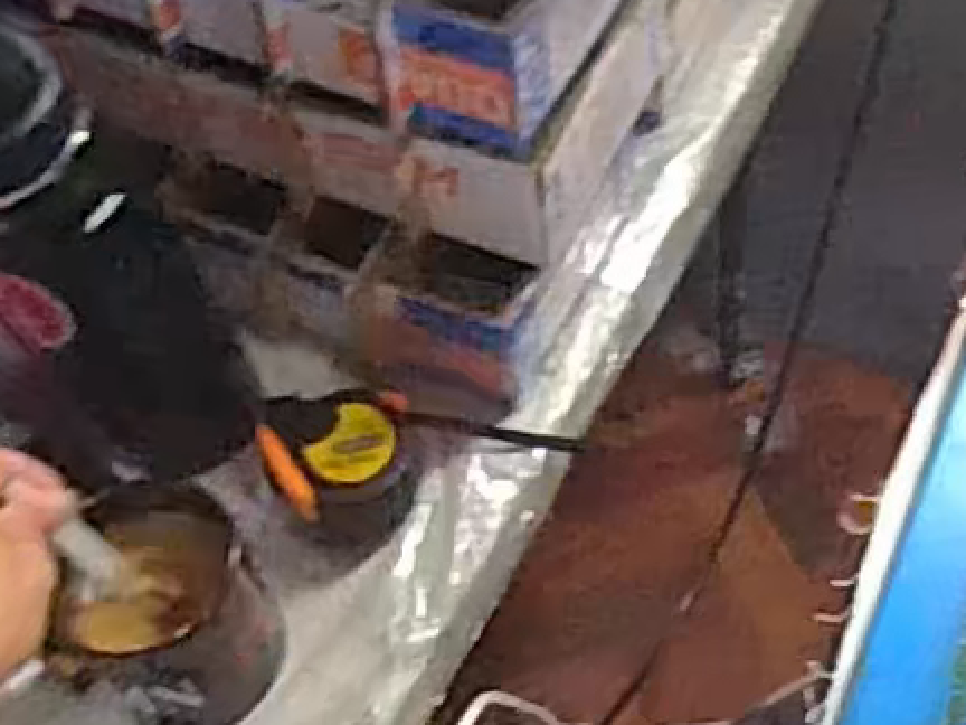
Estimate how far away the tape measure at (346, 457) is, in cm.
68.3
